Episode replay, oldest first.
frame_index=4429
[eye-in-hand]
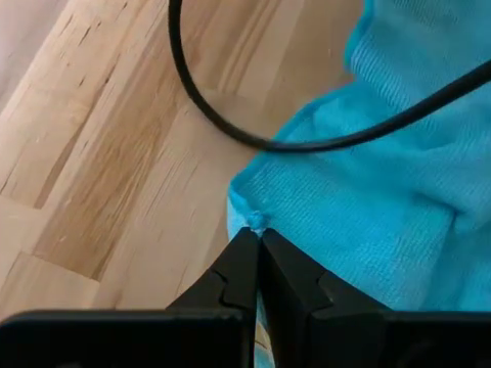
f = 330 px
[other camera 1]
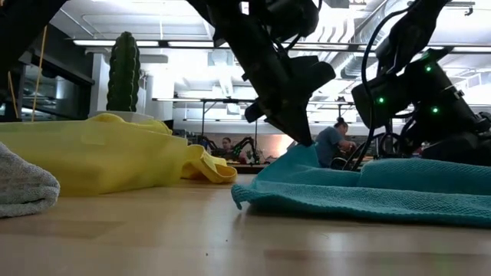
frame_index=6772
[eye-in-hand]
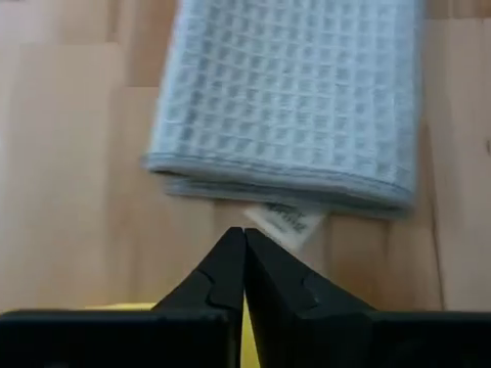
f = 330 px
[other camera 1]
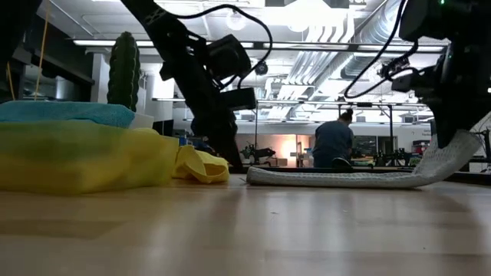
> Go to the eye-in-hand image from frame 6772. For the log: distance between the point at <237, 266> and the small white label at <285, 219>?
4.7 centimetres
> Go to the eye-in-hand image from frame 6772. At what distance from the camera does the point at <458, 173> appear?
12.4 centimetres
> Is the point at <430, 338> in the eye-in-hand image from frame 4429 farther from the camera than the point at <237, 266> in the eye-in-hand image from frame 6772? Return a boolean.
false
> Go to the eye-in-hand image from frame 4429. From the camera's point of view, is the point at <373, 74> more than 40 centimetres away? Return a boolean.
false
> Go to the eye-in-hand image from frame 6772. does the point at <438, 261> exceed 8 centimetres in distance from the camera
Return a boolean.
true
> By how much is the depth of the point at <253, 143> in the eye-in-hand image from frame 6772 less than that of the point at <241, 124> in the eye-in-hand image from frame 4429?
5.8 centimetres
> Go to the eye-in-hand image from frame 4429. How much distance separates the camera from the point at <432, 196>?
15.9 centimetres
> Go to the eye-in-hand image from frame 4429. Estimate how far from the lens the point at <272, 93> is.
18.8 centimetres
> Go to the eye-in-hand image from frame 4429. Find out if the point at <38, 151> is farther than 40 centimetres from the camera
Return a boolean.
false
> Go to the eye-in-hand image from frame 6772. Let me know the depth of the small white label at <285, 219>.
12.0 centimetres
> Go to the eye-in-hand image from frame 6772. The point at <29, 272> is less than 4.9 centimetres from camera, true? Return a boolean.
false
